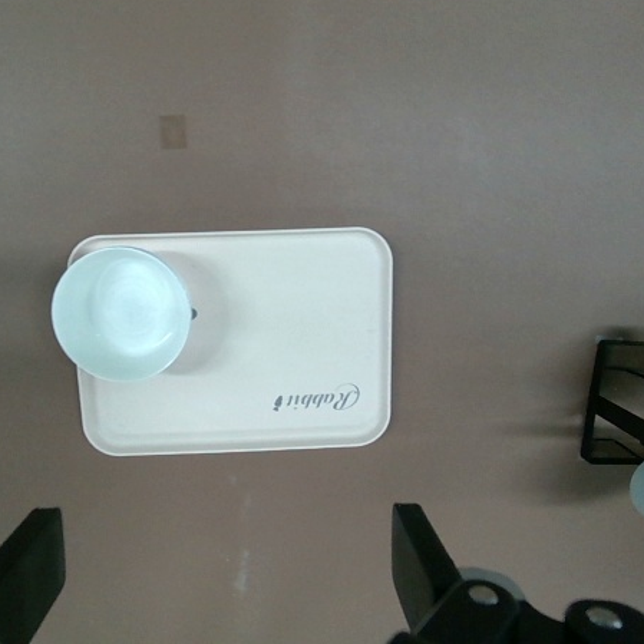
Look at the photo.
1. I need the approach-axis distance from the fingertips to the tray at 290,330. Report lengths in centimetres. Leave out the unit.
38.5
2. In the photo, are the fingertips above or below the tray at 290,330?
Below
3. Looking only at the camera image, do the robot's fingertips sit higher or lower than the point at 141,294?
Lower
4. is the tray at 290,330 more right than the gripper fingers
Yes
